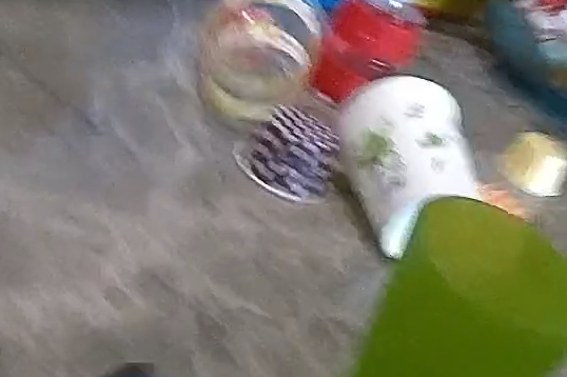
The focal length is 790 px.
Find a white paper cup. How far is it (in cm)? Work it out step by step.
Position in the image: (404, 147)
Edges: (350, 179), (468, 148)
Size in the image = √((468 - 350)² + (179 - 148)²) = 122 px
Real size ≈ 6.1 cm
Distance = focal length · real size / size in the image = 790 · 6.1 / 122 = 39.5 cm
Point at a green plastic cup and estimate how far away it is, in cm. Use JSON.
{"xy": [481, 310], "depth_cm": 23.3}
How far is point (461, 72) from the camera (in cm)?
71.9
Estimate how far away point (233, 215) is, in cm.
36.0
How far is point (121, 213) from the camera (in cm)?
32.0
